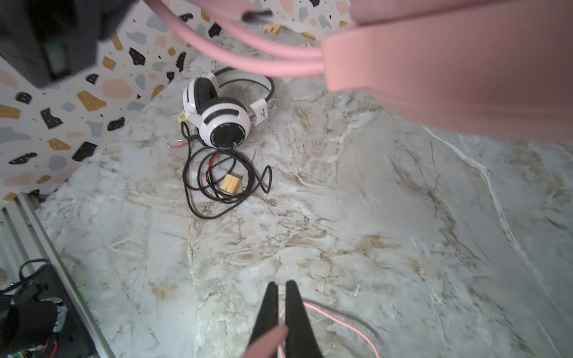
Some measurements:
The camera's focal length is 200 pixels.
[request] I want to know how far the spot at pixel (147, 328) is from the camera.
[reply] 32.5 centimetres
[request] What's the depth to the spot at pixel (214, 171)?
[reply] 41.7 centimetres
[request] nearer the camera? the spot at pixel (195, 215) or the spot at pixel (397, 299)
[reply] the spot at pixel (397, 299)
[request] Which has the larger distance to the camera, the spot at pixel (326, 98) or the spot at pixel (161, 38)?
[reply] the spot at pixel (161, 38)
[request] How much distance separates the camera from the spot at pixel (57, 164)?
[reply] 49.9 centimetres
